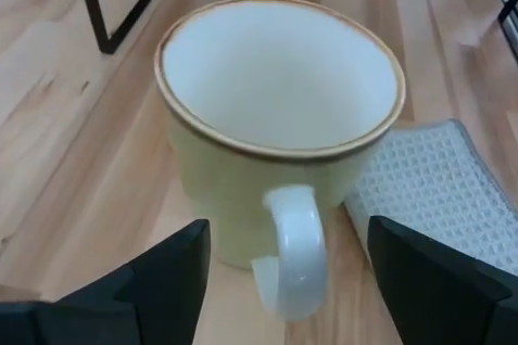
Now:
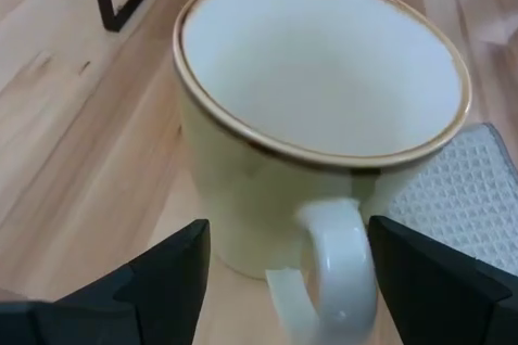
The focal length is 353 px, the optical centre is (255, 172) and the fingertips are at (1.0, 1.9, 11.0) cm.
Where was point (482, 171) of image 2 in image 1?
[448, 163]
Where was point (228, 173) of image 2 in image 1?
[209, 174]
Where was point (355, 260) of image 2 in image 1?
[310, 238]
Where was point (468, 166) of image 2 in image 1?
[435, 158]
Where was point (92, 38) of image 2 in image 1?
[90, 61]
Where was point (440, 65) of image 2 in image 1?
[377, 66]
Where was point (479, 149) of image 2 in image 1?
[444, 142]
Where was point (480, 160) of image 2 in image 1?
[446, 152]
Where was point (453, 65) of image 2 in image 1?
[390, 65]
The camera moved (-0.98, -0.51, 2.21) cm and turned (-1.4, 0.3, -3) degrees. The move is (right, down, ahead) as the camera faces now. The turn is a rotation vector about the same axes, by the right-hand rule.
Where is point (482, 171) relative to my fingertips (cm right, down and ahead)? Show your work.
Match in image 1: (448, 163)
Lens distortion: small
With the camera's turn undone = (448, 163) rotated by (1.4, -0.3, 3) degrees = (446, 164)
Disparity in x = 446 - 482 = -36 px
Pixels from centre = 446 - 255 = 191 px
Depth = (focal length * move right - pixels from centre * move ahead) / disparity = (353 * (-0.98) - 191 * 2.21) / (-36) = (-345.94 - 422.11) / (-36) = -768.05 / (-36) = 21.3 cm
Right of the camera: about 13.9 cm
Down from the camera: about 0.0 cm
From the fingertips = (right, down, depth) - fingertips = (13.9, 0.0, 21.3) - (1.0, 1.9, 11.0) = (12.9, -1.9, 10.3) cm
Would closing now pinch that exact spot? no
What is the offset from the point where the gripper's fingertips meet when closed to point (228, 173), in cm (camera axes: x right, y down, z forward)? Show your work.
Match in image 1: (209, 174)
Lens distortion: small
With the camera's turn undone = (209, 174) rotated by (1.4, -0.3, 3) degrees = (207, 163)
Disparity in x = 207 - 228 = -21 px
Pixels from centre = 207 - 255 = -48 px
Depth = (focal length * move right - pixels from centre * move ahead) / disparity = (353 * (-0.98) - (-48) * 2.21) / (-21) = (-345.94 - (-106.08)) / (-21) = -239.86 / (-21) = 11.4 cm
Right of the camera = (x - centre x) * depth / focal length = (228 - 255) * 11.4 / 353 = -0.9 cm
Down from the camera = (y - centre y) * depth / focal length = (173 - 172) * 11.4 / 353 = 0.0 cm
From the fingertips = (right, down, depth) - fingertips = (-0.9, 0.0, 11.4) - (1.0, 1.9, 11.0) = (-1.9, -1.9, 0.4) cm
Would closing now pinch that exact spot? maybe
